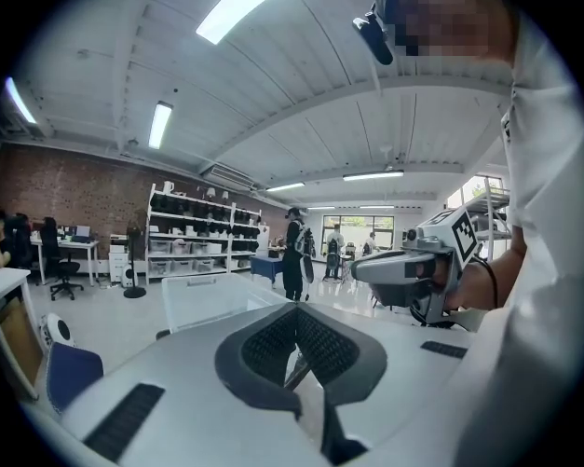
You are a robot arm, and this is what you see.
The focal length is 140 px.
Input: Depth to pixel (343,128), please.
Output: 1.78 m
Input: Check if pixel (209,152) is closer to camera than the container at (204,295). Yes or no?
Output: no
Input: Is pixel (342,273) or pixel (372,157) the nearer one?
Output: pixel (372,157)
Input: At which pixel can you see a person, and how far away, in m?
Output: (296,253), 2.10 m
